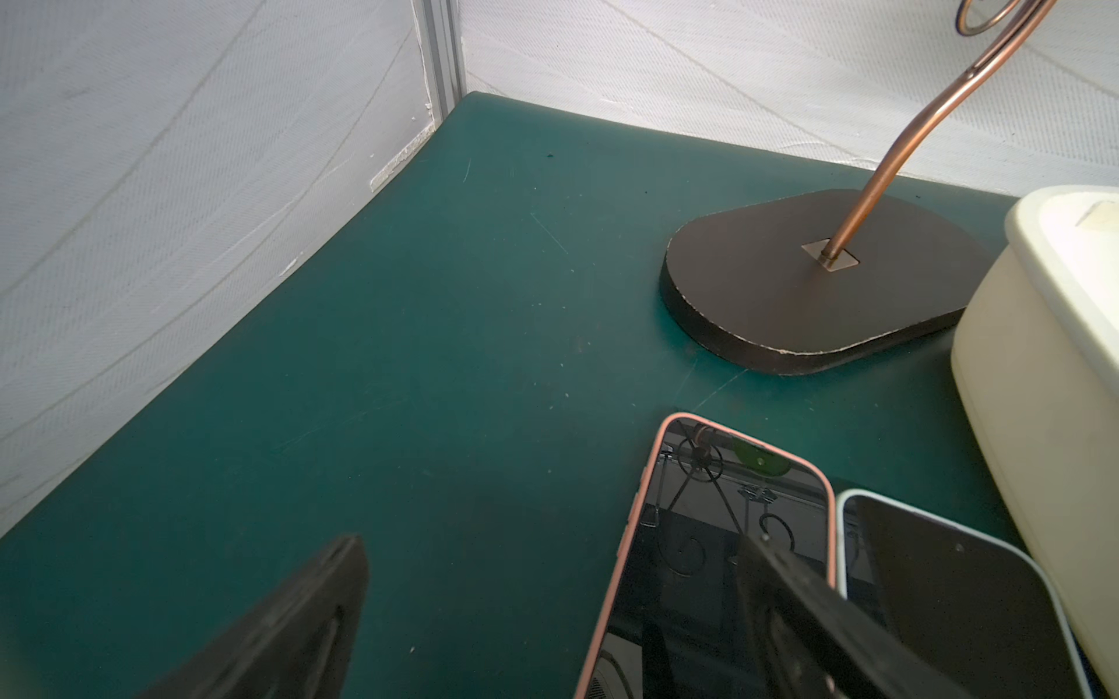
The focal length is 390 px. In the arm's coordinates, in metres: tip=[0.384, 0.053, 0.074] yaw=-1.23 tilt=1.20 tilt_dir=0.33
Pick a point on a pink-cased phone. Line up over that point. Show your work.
Pink-cased phone: pixel (678, 416)
Where the gripper would land: (549, 611)
Error right in the image ≈ 0.061 m
Error up in the image ≈ 0.074 m
Image right, in the arm's axes = (cos(yaw), sin(yaw)) = (cos(-1.23), sin(-1.23)) = (0.334, -0.942)
Image up, in the arm's axes = (-sin(yaw), cos(yaw)) = (0.942, 0.334)
Move = error right × image right + error up × image up = 0.061 × (0.334, -0.942) + 0.074 × (0.942, 0.334) = (0.090, -0.033) m
Goal = tip + move = (0.384, 0.053) + (0.090, -0.033) = (0.474, 0.020) m
Distance to move = √(0.090² + (-0.033)²) = 0.096 m
Lined up before the move (within 0.02 m)? 0.096 ≥ 0.02, so no
